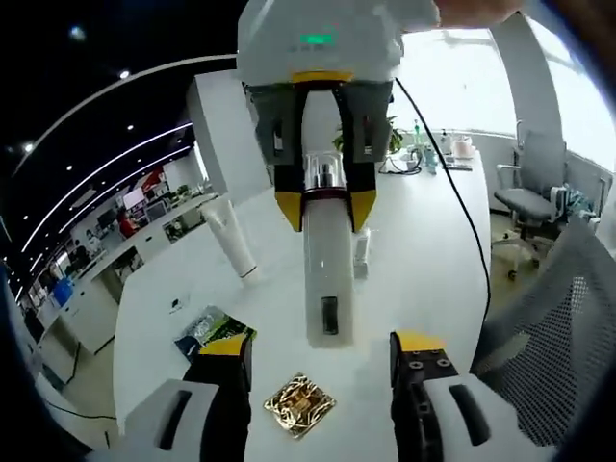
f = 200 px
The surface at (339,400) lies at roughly 0.17 meters from the camera.
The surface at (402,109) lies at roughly 1.84 meters from the camera.
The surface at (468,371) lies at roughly 0.15 meters from the camera.
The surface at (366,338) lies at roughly 0.23 meters from the camera.
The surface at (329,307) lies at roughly 0.15 meters from the camera.
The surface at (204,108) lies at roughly 1.91 meters from the camera.
